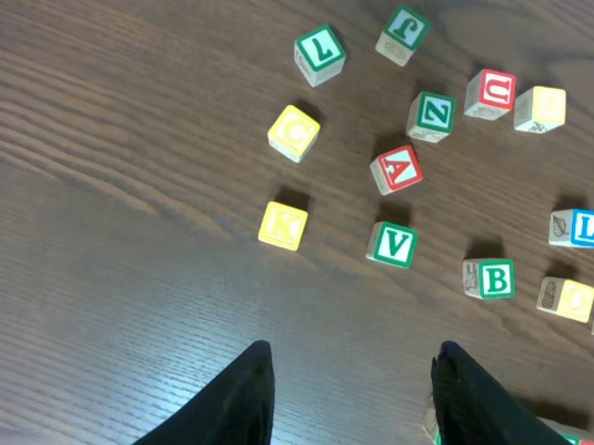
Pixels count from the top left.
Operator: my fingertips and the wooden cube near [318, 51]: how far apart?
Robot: Something like 27.1 cm.
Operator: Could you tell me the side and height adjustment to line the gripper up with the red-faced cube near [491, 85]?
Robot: Jog 11.6 cm to the right and 2.9 cm up.
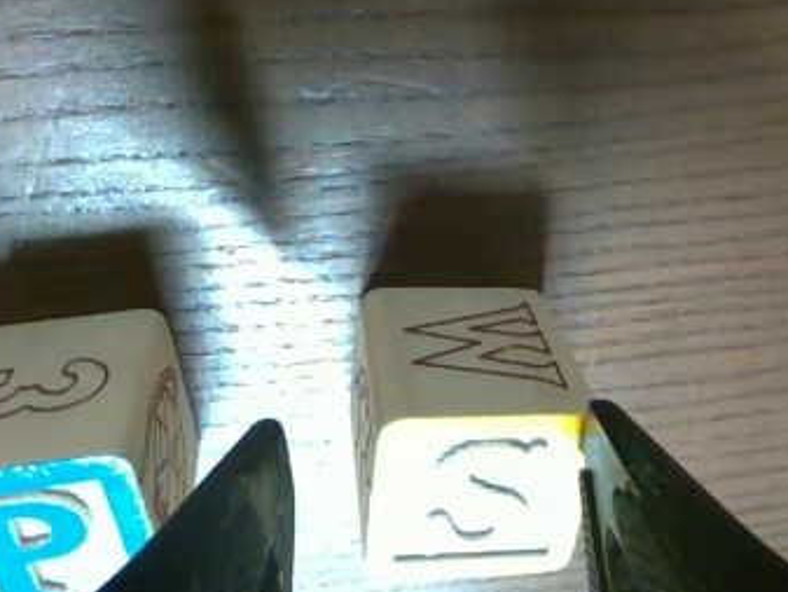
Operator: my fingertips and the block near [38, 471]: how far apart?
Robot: Something like 4.5 cm.
